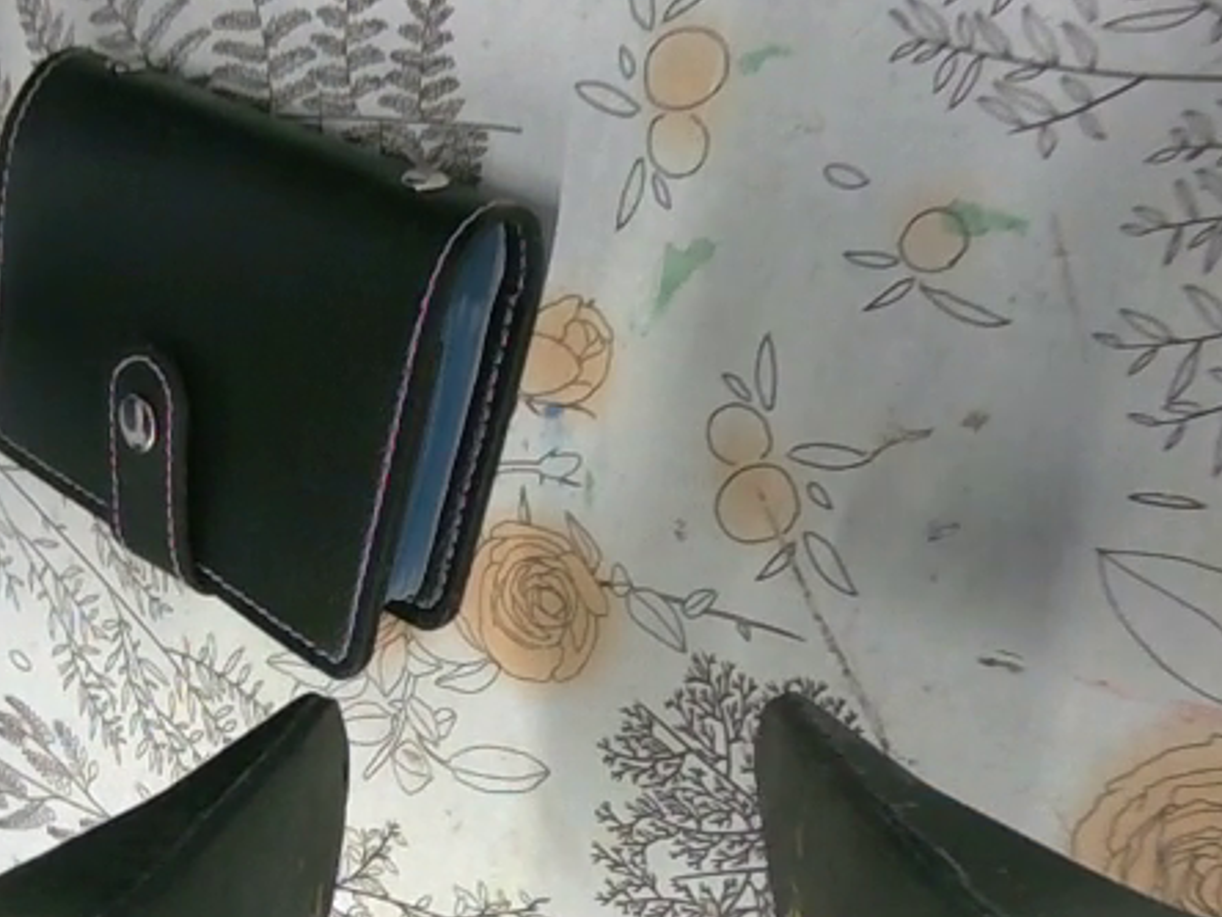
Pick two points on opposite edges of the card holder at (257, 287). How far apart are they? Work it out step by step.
Physical size ≈ 7.7 cm
Edge pixels: (159, 565), (316, 130)
Size in the image = √((316 - 159)² + (565 - 130)²) = 462 px
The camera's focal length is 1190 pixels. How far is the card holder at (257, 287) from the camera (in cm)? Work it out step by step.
Distance = focal length · physical size / size in the image = 1190 · 7.7 / 462 = 19.8 cm
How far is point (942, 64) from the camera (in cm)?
14.6
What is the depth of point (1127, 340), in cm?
14.0
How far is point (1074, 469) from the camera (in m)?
0.145
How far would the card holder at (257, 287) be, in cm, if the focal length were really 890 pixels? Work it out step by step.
Distance = focal length · physical size / size in the image = 890 · 7.7 / 462 = 14.8 cm
